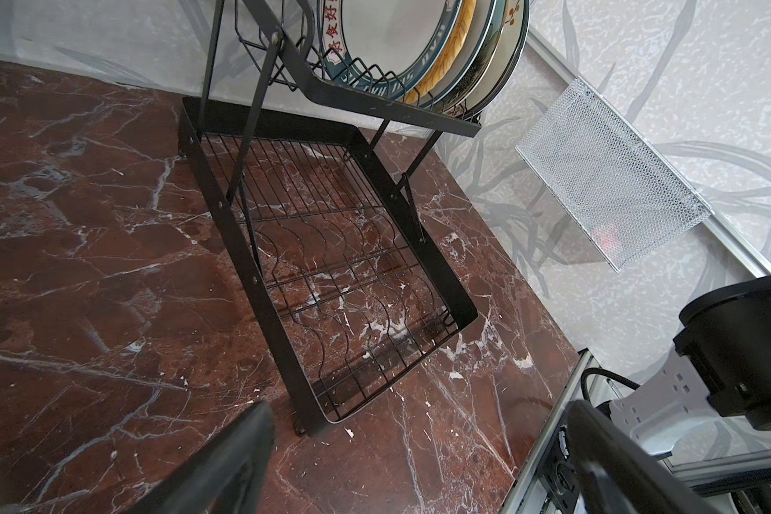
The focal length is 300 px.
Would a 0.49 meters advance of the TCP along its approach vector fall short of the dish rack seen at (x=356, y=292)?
no
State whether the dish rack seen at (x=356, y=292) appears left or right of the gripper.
left
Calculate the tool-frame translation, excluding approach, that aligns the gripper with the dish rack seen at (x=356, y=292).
left by 0.095 meters, down by 0.167 meters
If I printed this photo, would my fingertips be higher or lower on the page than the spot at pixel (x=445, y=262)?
lower
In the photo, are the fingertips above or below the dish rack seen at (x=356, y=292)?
below
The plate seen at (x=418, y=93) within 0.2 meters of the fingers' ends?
no
